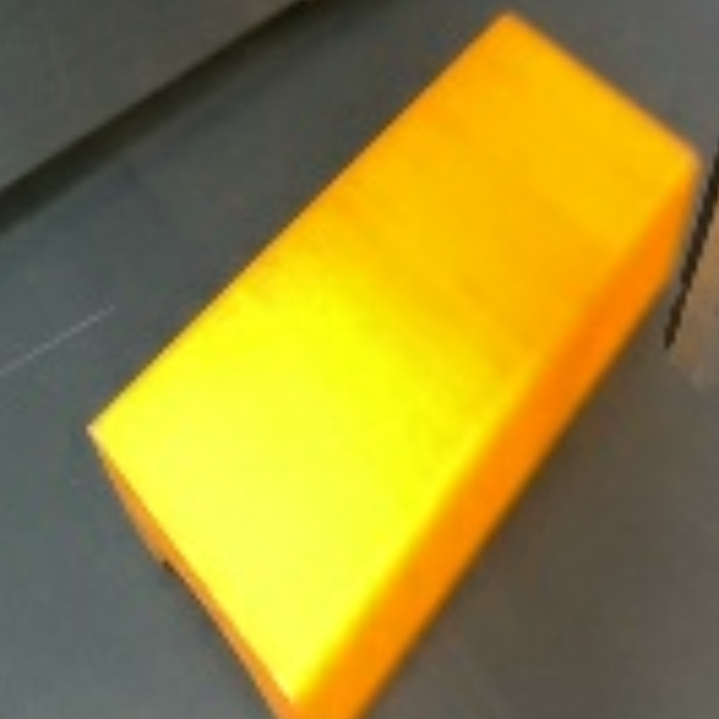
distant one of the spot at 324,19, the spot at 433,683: spot at 324,19
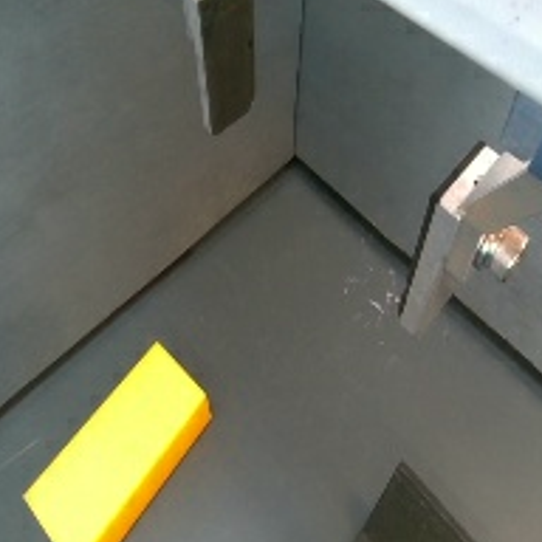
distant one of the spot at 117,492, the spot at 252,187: spot at 252,187
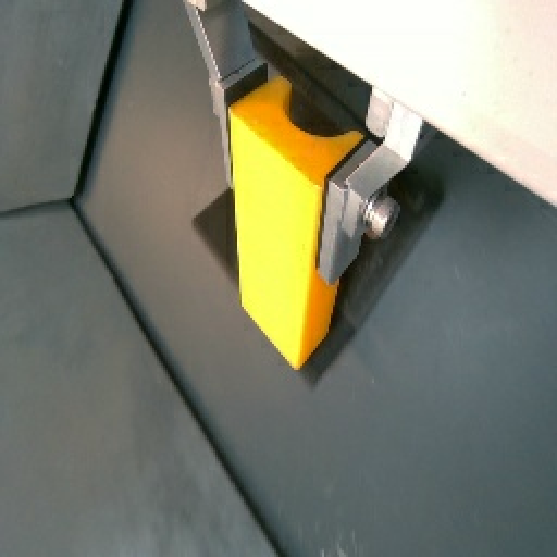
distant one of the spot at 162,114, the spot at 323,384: spot at 162,114
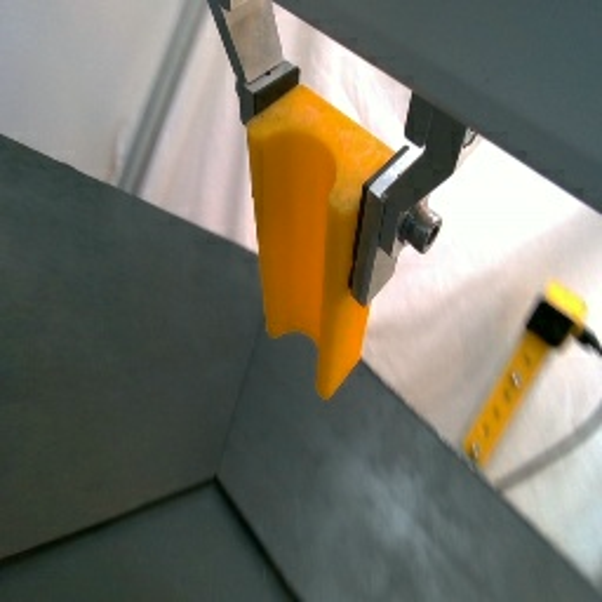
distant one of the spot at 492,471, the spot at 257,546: spot at 492,471
